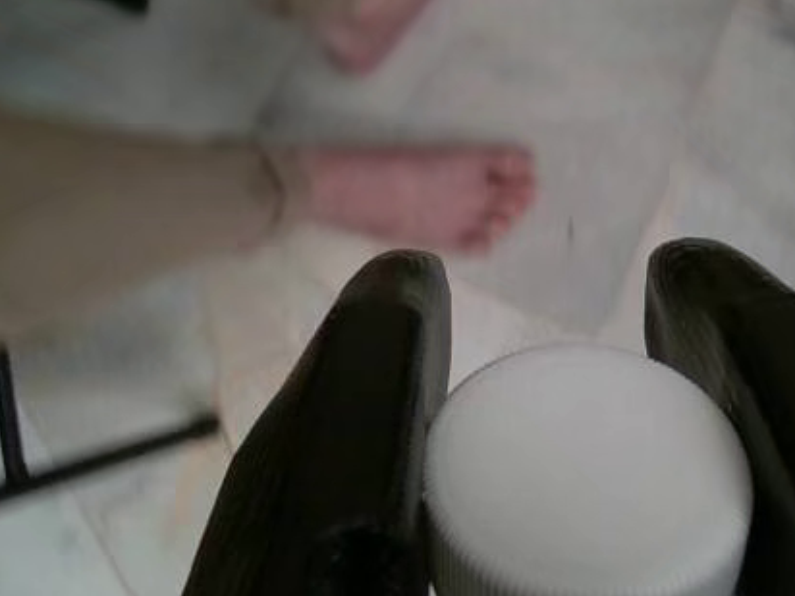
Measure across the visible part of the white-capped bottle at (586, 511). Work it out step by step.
Actual span ≈ 2.6 cm
Endpoints: (427, 511), (751, 511)
Span in the image = 751 - 427 = 324 px
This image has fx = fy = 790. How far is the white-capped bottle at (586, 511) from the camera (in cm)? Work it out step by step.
Distance from the camera = focal length * actual span / span in the image = 790 * 2.6 / 324 = 6.3 cm
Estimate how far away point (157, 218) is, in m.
0.433
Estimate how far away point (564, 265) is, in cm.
65.5
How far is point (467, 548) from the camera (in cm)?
6.0
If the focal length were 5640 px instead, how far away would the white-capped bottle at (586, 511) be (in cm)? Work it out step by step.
Distance from the camera = focal length * actual span / span in the image = 5640 * 2.6 / 324 = 45.3 cm
